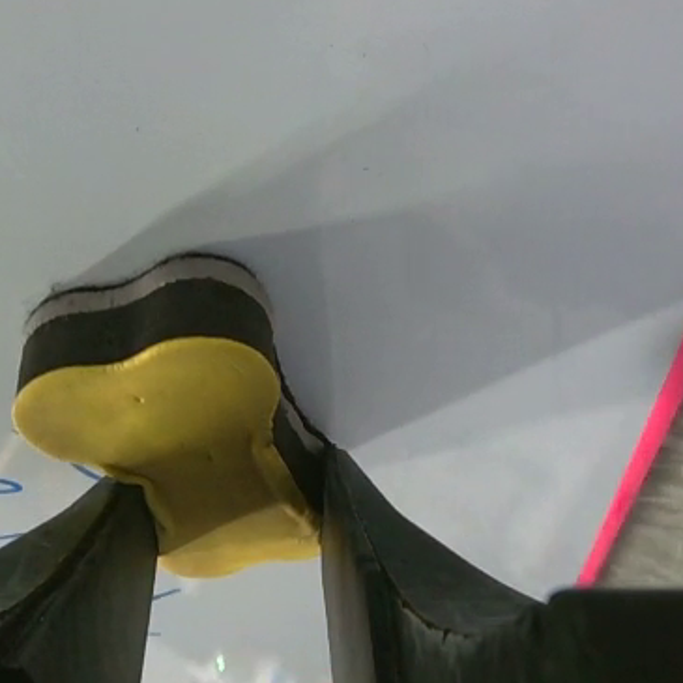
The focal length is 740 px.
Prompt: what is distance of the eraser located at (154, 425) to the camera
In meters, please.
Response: 0.110 meters

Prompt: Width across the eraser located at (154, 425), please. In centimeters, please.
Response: 3.6 centimeters

